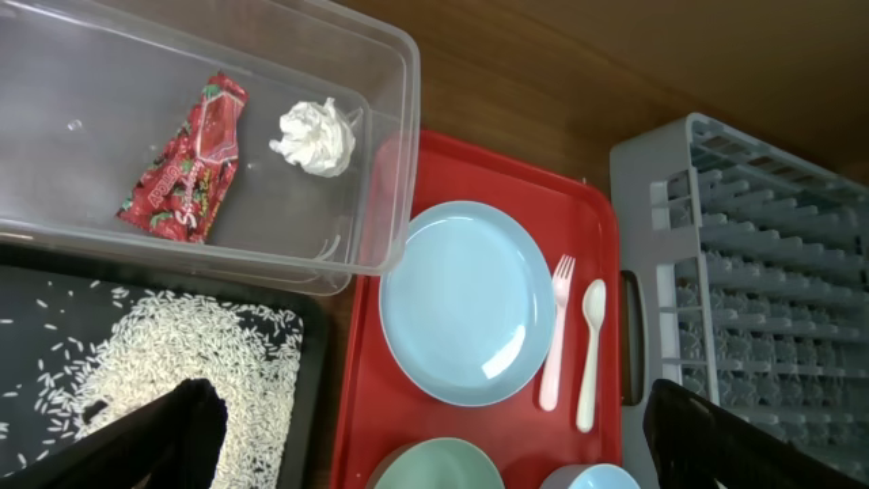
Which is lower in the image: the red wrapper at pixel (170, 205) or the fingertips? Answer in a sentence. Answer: In the image, the fingertips appear lower than the red wrapper at pixel (170, 205).
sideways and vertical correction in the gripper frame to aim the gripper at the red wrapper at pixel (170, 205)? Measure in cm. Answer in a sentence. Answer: It's 18.6 cm left and 3.8 cm down.
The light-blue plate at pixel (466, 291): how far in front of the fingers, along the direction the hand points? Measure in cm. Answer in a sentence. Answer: I'd say 28.4 cm.
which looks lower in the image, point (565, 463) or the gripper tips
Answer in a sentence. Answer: Point (565, 463) is lower in the image.
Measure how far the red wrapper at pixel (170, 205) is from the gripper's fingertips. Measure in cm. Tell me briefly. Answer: 28.8 cm in a straight line.
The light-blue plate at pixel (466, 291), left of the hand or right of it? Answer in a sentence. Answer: For the light-blue plate at pixel (466, 291), it's right.
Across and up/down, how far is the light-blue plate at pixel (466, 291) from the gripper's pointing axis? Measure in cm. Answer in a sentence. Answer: Move 2.9 cm right and 14.9 cm down.
